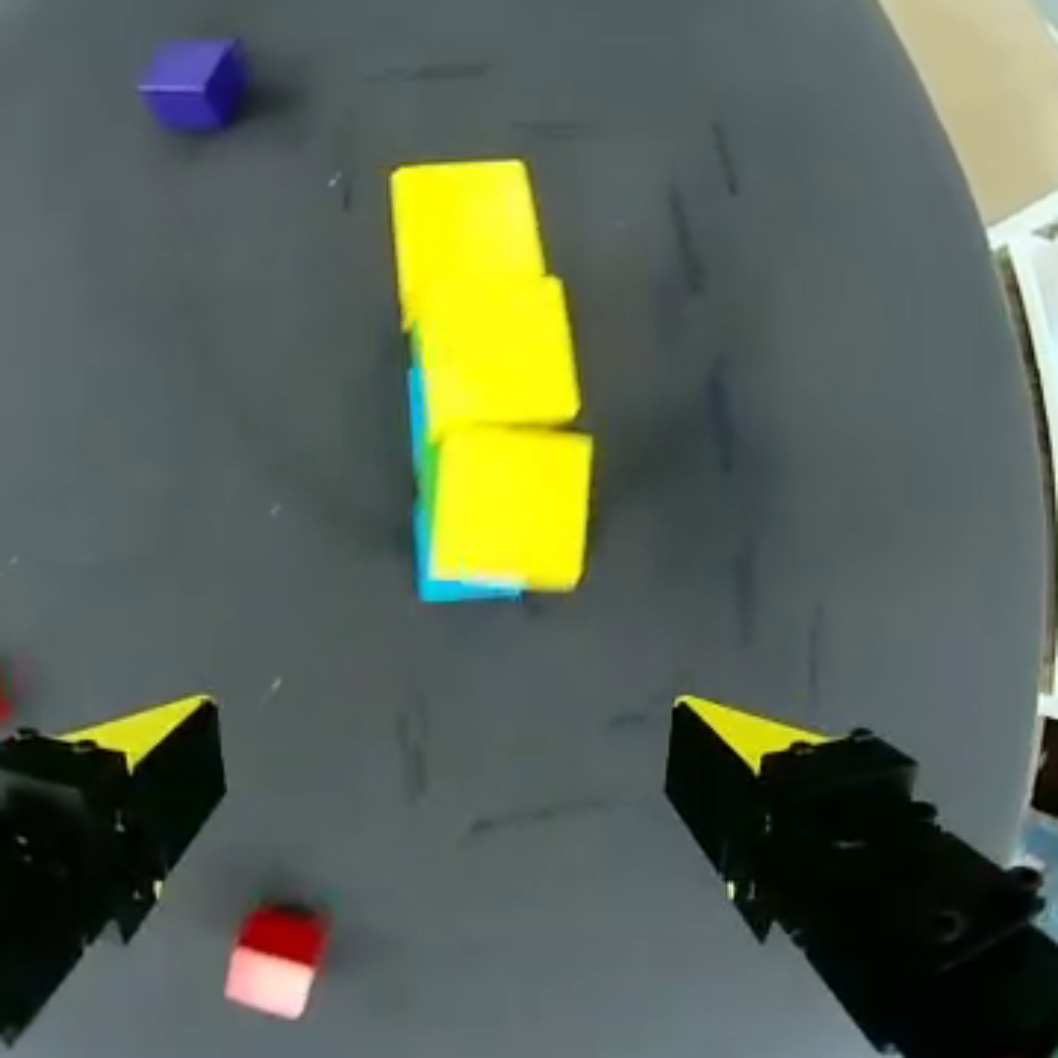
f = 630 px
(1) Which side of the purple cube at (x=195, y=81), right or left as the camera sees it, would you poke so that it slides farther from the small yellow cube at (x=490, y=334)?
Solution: right
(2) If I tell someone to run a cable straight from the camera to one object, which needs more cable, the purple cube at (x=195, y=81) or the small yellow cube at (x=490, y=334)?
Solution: the purple cube
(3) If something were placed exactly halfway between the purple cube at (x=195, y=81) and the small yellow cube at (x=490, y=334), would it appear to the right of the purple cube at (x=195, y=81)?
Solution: yes
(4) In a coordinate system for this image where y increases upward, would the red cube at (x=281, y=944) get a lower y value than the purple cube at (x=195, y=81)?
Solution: yes
